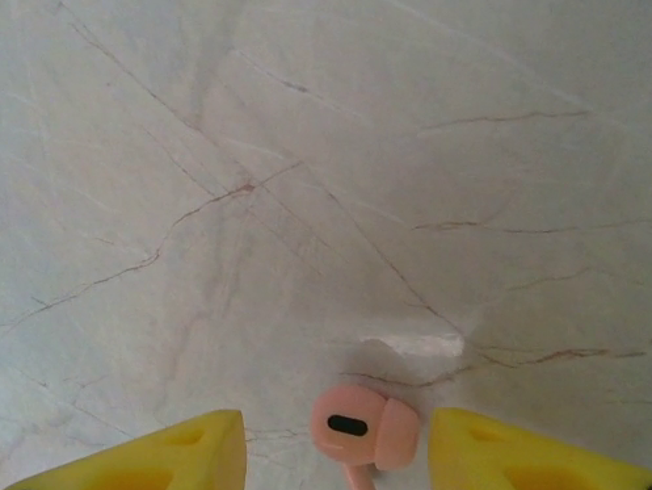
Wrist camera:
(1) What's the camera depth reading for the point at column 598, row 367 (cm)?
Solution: 8.4 cm
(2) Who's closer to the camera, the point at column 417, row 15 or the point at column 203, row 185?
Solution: the point at column 417, row 15
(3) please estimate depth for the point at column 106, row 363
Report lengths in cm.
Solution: 15.6 cm
